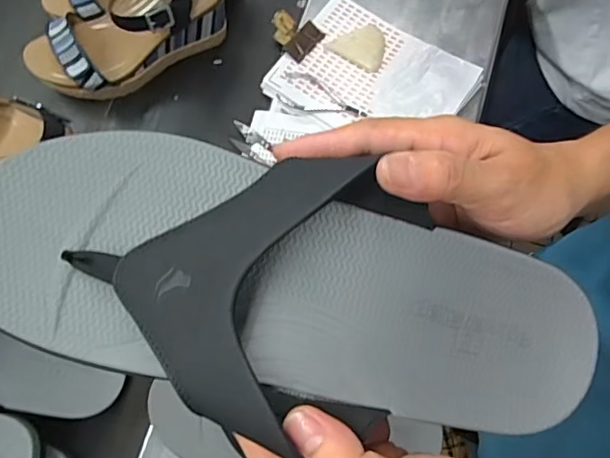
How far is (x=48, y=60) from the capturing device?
2.116 ft

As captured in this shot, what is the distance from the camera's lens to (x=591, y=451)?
0.271 metres

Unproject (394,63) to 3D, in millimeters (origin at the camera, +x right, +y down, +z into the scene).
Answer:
(109, -195, 620)

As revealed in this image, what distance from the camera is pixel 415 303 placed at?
0.747ft

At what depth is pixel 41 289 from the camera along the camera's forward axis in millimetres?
233

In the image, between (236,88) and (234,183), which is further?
(236,88)

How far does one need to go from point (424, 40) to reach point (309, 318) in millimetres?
503

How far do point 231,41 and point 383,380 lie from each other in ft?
1.906

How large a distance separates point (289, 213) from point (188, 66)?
0.523m

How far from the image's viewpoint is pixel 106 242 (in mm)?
239

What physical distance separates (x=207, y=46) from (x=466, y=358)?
562mm

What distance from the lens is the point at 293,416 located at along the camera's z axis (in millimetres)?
197

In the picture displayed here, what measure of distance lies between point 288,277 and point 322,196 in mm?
48

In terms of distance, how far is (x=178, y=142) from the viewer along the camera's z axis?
0.808 feet

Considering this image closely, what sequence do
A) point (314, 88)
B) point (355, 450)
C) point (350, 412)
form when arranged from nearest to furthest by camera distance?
point (355, 450) → point (350, 412) → point (314, 88)

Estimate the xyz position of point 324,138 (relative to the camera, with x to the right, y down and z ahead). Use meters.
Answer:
(0.010, -0.040, 0.236)

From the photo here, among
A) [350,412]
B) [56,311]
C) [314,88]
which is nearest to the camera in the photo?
[350,412]

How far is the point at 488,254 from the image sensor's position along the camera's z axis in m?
0.229

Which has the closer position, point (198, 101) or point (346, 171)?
point (346, 171)

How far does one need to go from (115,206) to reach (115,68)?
1.510 ft

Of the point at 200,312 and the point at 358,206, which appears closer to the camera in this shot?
the point at 200,312

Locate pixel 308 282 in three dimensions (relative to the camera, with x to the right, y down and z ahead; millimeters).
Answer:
(3, 24, 233)

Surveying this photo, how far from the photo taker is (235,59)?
693 millimetres
